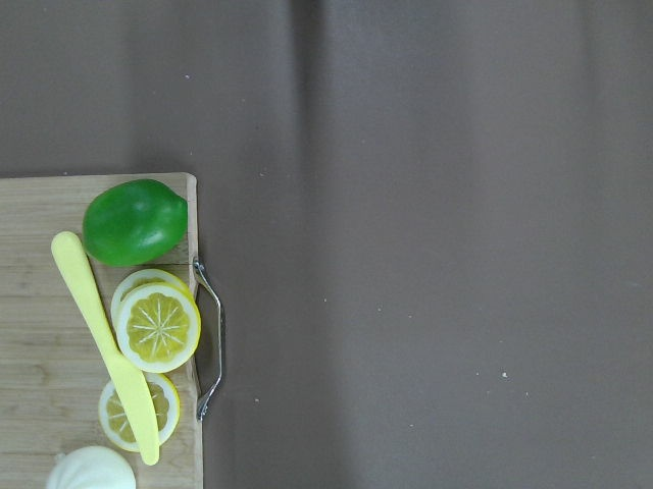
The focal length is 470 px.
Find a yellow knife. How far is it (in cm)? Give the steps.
Location: (68, 254)
Opposite edges: (61, 232), (158, 453)
Apparent size = √((158 - 61)² + (453 - 232)²) = 241 px
Physical size ≈ 16.8 cm
Depth = focal length × physical size / apparent size = 470 × 16.8 / 241 = 32.8 cm
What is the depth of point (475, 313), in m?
0.33
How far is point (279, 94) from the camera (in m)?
0.34
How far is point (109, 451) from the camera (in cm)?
32.8
